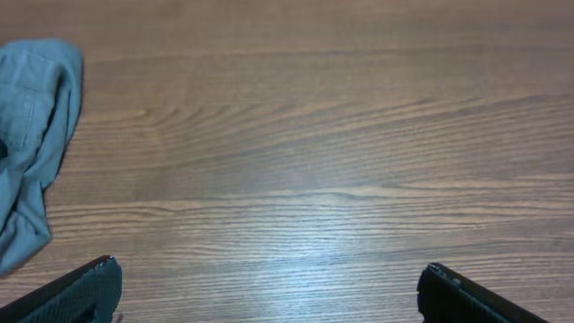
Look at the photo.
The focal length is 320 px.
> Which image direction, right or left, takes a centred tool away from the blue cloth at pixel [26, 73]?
right
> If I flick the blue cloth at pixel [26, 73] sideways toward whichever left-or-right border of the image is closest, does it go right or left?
left
